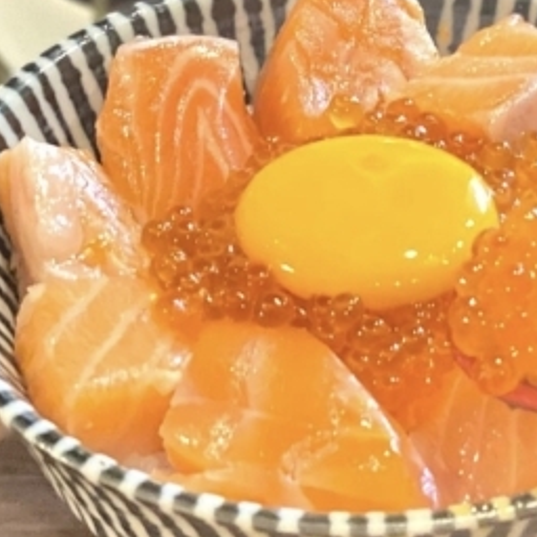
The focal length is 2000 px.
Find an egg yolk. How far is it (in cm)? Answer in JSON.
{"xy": [366, 219], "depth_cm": 30.2}
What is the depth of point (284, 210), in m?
0.304
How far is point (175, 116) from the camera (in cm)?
32.5
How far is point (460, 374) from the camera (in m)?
0.293
